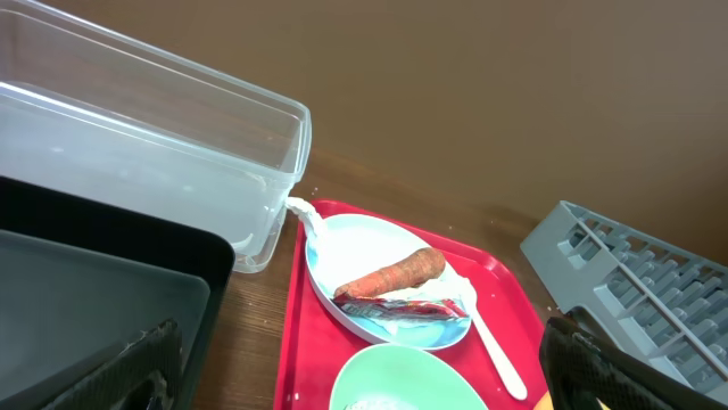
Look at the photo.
Relative to the gripper, how far over to the left or right is the carrot at column 421, row 267?
[A] right: 58 millimeters [B] left: 58 millimeters
A
How far is the greener bowl at column 390, row 374 from where the fingertips are?
[A] 194 millimeters [B] 281 millimeters
A
How far into the scene is the carrot at column 421, row 267, counting from the camera?
[A] 207 millimeters [B] 1240 millimeters [C] 375 millimeters [D] 682 millimeters
C
